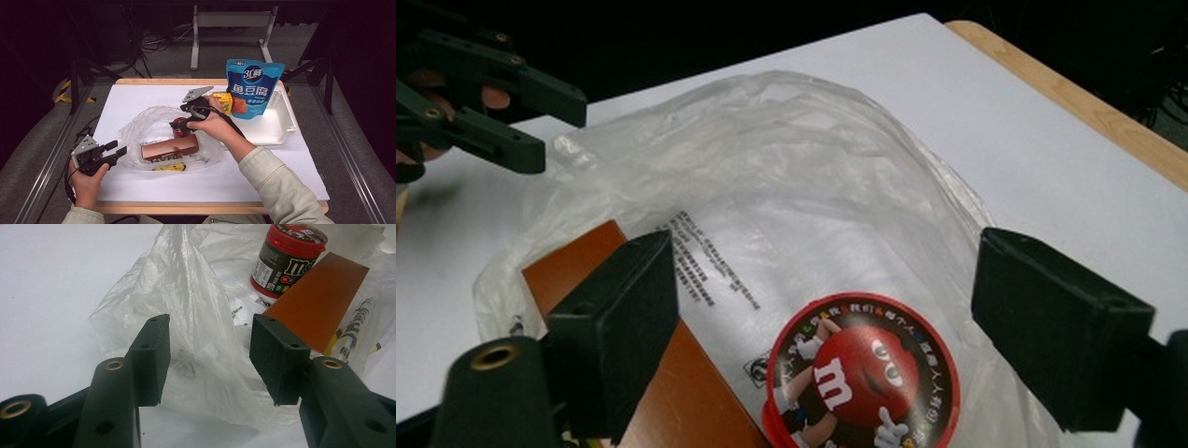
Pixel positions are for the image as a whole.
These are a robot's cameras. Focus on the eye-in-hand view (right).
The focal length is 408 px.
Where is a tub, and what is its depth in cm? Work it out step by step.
Position in the image: (858, 380)
Edge pixels: (768, 370), (956, 370)
Apparent size = 956 - 768 = 188 px
Actual size ≈ 6.2 cm
Distance from the camera = focal length × actual size / apparent size = 408 × 6.2 / 188 = 13.5 cm
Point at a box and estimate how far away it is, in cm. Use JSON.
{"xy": [677, 371], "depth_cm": 15.7}
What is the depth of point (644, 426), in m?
0.145
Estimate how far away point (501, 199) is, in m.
0.302
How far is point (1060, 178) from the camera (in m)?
0.282
